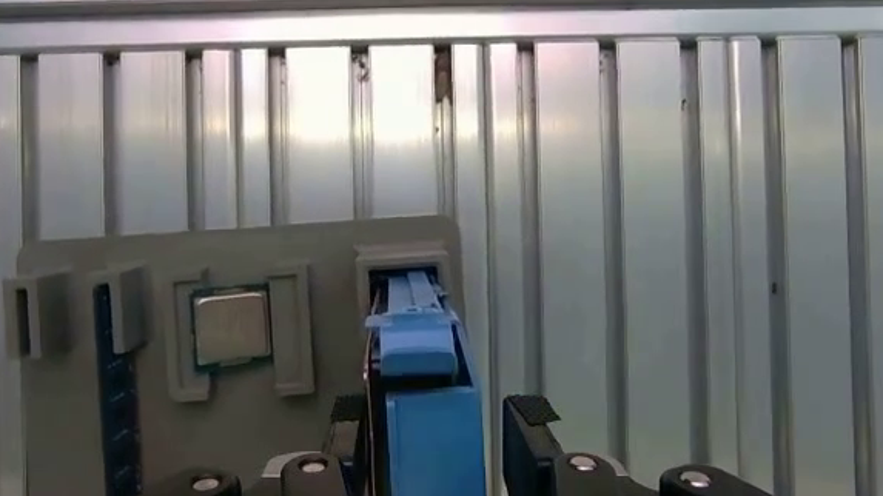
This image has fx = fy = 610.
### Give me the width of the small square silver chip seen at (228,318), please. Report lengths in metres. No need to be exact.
Roughly 0.03 m

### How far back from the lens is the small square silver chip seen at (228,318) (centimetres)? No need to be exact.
Roughly 27 cm

